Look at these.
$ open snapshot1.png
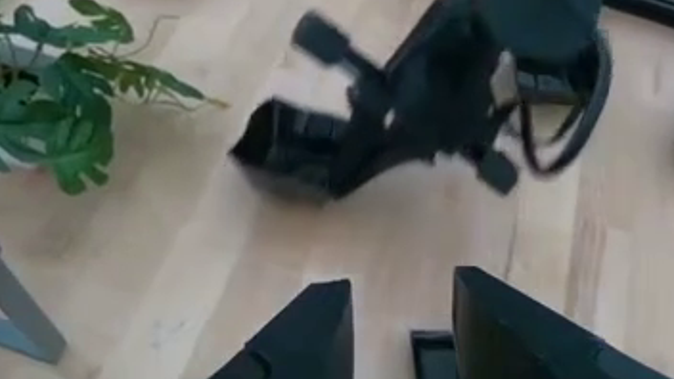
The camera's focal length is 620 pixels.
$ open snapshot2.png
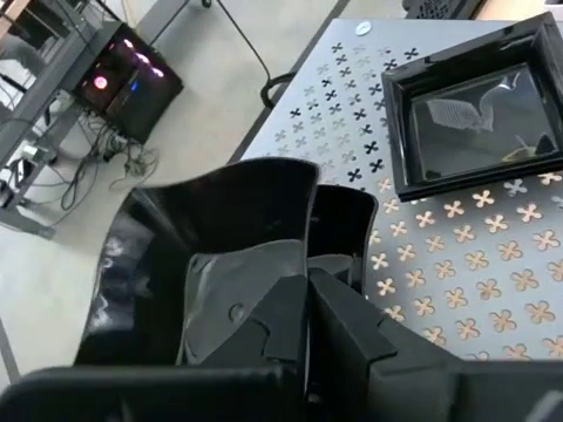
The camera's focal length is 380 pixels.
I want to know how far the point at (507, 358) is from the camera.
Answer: Approximately 12.7 cm.
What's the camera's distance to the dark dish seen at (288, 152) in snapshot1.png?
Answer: Approximately 44.5 cm.
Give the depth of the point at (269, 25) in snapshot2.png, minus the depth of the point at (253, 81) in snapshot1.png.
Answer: 156.3 cm.
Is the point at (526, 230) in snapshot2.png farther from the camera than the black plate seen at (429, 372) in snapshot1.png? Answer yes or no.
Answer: No.
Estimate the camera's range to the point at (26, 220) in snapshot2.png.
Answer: Approximately 220.4 cm.
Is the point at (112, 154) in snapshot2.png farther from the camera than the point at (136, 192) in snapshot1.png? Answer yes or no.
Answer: Yes.
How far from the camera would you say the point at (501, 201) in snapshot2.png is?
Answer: Approximately 14.9 cm.
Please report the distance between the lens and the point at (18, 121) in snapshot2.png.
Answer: Approximately 196.5 cm.
